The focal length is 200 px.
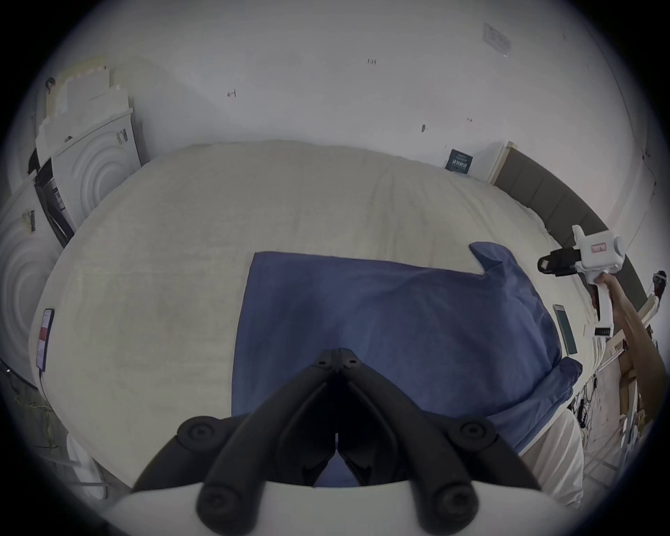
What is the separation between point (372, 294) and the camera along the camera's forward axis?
0.283 meters

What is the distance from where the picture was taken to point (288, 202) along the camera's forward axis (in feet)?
1.336

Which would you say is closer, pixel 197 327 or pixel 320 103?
pixel 197 327

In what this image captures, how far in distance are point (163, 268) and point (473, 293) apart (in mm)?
555

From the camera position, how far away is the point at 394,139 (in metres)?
0.864

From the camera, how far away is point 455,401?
0.630ft

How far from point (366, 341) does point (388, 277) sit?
0.374 feet

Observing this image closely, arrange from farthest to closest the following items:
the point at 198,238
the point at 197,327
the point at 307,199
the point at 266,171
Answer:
the point at 266,171
the point at 307,199
the point at 198,238
the point at 197,327

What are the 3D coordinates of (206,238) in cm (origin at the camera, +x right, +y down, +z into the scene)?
(-23.4, -5.5, 31.1)

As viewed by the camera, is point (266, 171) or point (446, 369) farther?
point (266, 171)

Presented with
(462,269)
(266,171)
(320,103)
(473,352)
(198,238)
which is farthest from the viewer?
(320,103)

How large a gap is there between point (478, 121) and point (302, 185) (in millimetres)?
1141

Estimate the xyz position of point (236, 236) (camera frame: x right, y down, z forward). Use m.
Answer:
(-0.176, -0.057, 0.322)

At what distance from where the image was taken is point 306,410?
0.200 ft

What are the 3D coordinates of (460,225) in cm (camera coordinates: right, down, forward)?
(34.0, -11.9, 46.5)

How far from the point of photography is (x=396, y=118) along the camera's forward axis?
781 millimetres

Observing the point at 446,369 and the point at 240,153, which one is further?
the point at 240,153

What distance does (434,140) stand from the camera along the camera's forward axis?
862 millimetres

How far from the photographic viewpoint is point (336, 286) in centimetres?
28.2

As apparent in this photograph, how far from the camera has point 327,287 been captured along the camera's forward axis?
0.918 feet

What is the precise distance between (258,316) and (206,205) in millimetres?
314

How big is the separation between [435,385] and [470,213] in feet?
1.827

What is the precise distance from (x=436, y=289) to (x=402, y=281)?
6.4 cm
